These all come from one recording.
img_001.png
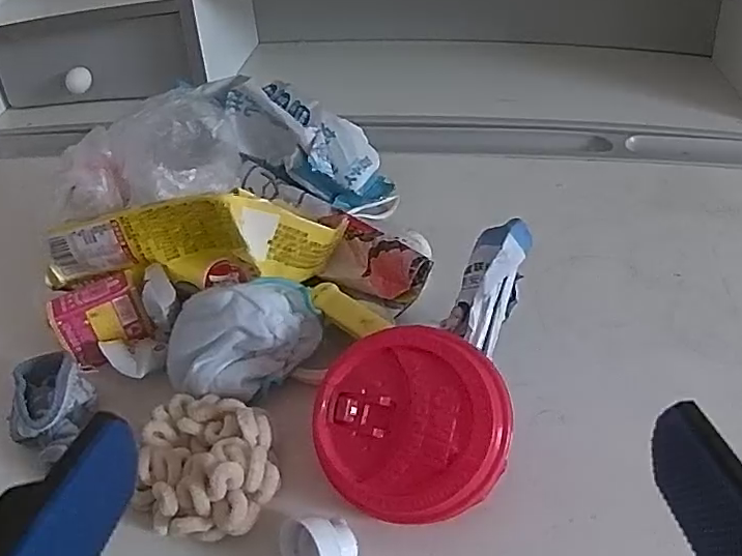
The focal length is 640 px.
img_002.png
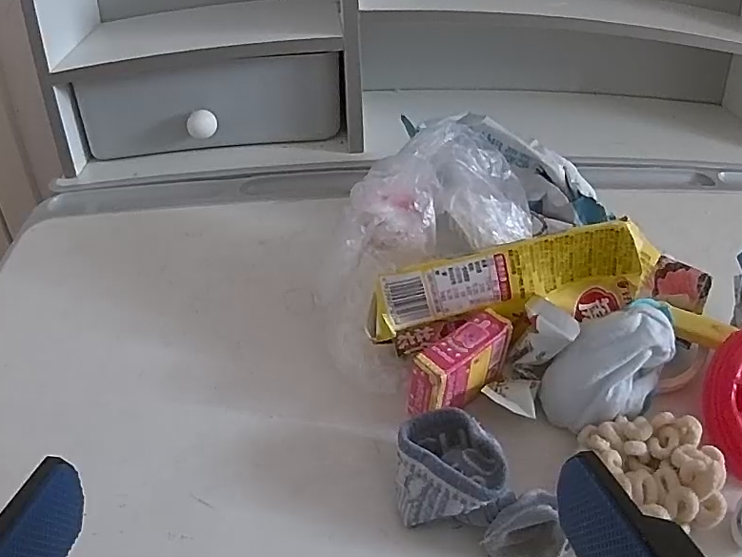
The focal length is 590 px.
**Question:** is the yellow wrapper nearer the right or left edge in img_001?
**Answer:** left

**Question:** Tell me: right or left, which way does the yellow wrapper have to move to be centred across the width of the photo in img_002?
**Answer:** left

